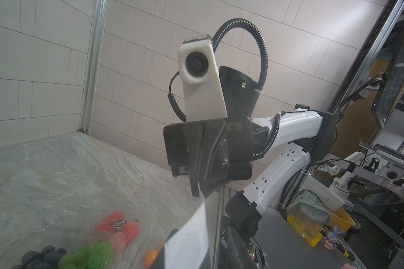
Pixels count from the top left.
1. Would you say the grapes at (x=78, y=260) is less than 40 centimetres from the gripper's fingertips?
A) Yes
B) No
A
